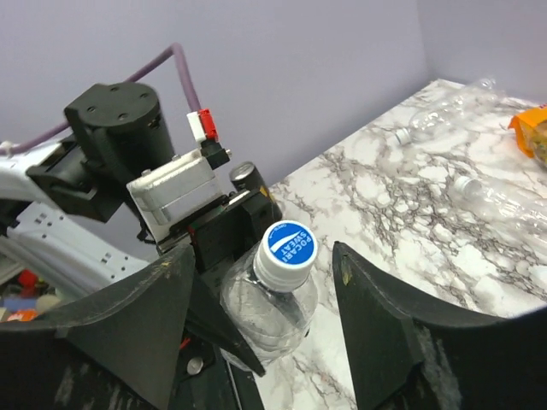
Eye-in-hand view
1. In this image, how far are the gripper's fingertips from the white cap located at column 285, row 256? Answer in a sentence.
From the fingertips, the distance to the white cap located at column 285, row 256 comes to 0.025 metres.
